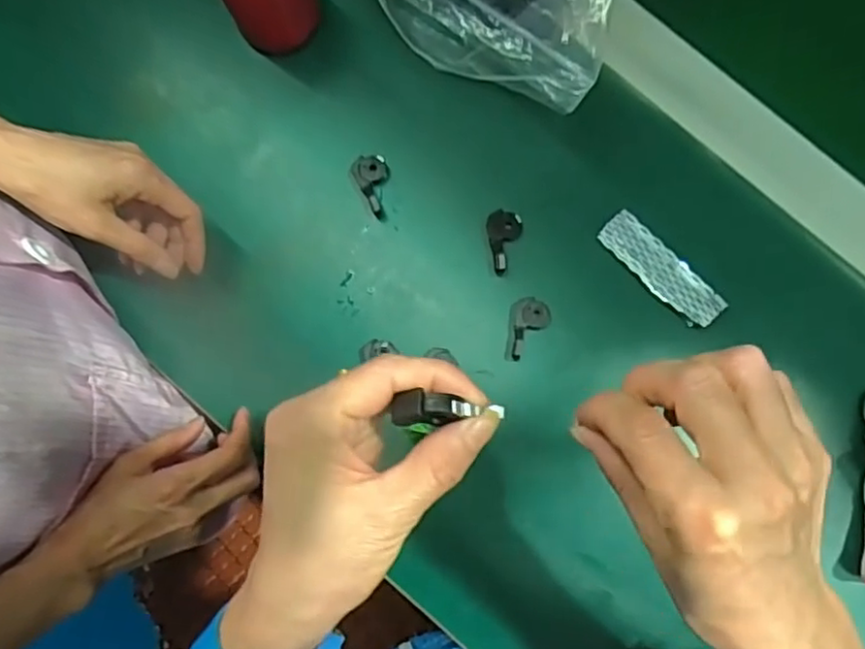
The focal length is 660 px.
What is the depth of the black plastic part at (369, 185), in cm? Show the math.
Edge pixels: (353, 161), (385, 217)
Real size ≈ 4.9 cm
Apparent size = √((385 - 353)² + (217 - 161)²) = 64 px
Distance = focal length × real size / apparent size = 660 × 4.9 / 64 = 50.5 cm
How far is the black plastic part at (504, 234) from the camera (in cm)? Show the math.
Edge pixels: (519, 216), (495, 273)
Real size ≈ 4.6 cm
Apparent size = √((519 - 495)² + (273 - 216)²) = 62 px
Distance = focal length × real size / apparent size = 660 × 4.6 / 62 = 49.0 cm
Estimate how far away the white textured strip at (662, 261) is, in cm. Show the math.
Edge pixels: (608, 221), (713, 322)
Real size ≈ 10.6 cm
Apparent size = √((713 - 608)² + (322 - 221)²) = 146 px
Distance = focal length × real size / apparent size = 660 × 10.6 / 146 = 47.9 cm
